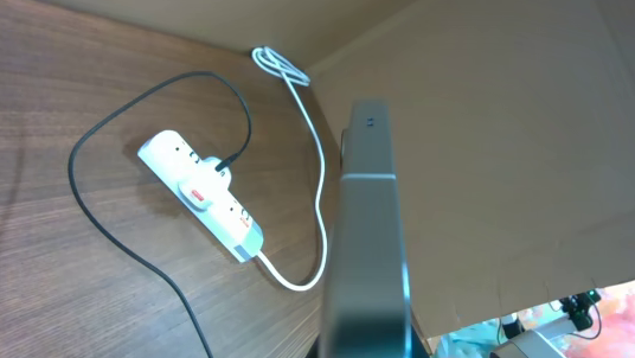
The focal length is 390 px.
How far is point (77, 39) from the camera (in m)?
0.461
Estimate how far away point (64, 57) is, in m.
0.437
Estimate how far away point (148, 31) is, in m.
0.571
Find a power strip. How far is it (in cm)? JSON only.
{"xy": [198, 185], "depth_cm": 47.1}
